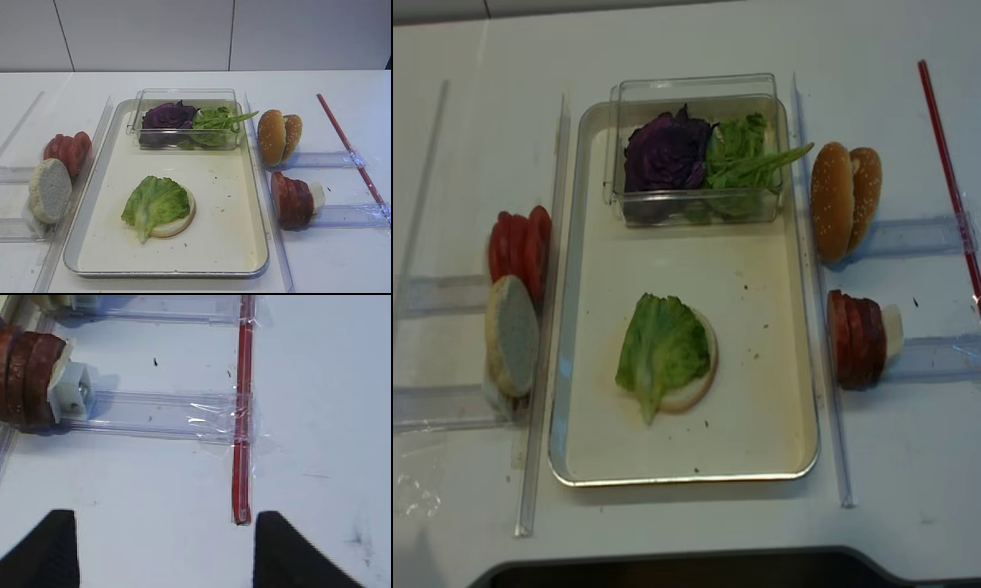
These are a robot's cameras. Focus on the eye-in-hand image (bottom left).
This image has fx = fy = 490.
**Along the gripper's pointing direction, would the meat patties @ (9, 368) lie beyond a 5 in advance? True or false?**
true

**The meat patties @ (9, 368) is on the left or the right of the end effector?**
left

